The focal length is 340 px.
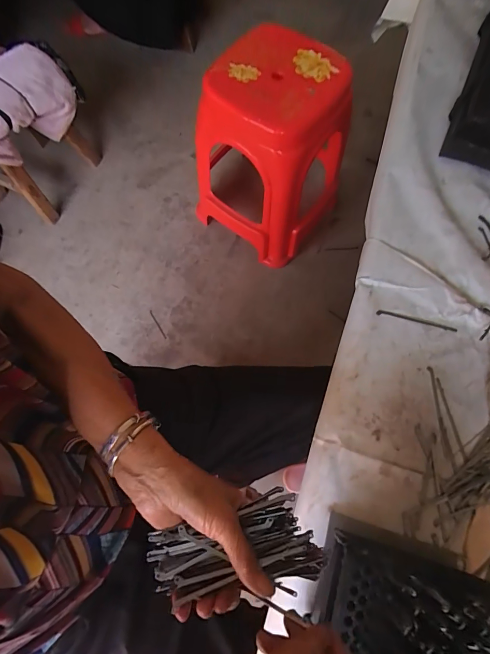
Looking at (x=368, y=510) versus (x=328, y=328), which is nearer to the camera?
(x=368, y=510)

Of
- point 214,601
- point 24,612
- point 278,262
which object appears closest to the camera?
point 214,601

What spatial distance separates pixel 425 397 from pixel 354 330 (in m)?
0.122

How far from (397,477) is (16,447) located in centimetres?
39.6

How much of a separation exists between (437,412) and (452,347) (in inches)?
3.54

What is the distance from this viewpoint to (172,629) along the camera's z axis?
0.385 metres

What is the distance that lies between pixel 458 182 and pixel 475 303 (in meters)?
0.196

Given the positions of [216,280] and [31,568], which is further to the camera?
[216,280]

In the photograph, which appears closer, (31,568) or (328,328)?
(31,568)

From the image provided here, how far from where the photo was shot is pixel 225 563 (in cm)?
28.5

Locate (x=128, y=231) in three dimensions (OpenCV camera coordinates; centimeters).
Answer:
(-41.4, -33.8, 122.4)

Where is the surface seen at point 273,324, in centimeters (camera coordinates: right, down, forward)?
(8.9, -0.9, 106.1)

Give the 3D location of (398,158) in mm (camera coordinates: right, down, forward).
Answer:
(238, -262, 536)

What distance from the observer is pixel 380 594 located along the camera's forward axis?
304 mm

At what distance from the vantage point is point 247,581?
265mm

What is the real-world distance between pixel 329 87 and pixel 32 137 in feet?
3.713

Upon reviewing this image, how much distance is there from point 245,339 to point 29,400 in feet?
2.678

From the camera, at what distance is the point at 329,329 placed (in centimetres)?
103.2

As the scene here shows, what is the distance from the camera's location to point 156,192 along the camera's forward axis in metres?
1.271

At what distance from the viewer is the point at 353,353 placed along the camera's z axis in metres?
0.452

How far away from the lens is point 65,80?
3.390ft

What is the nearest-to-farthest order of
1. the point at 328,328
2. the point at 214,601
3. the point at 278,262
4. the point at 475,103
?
the point at 214,601 → the point at 475,103 → the point at 328,328 → the point at 278,262

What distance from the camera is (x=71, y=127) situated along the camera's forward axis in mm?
1175
